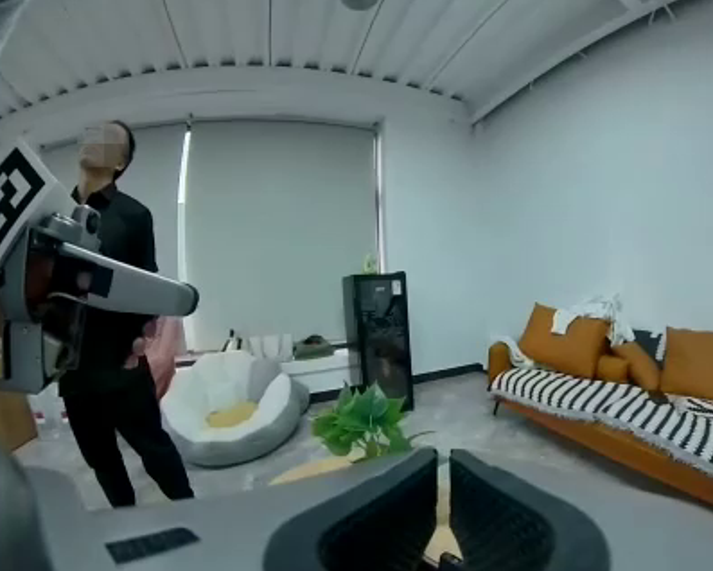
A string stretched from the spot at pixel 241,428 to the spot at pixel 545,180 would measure 9.1 feet.
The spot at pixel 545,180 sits 5.8 feet from the camera.
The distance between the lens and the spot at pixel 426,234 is 8.2 feet.
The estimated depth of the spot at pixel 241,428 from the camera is 5.0 feet.
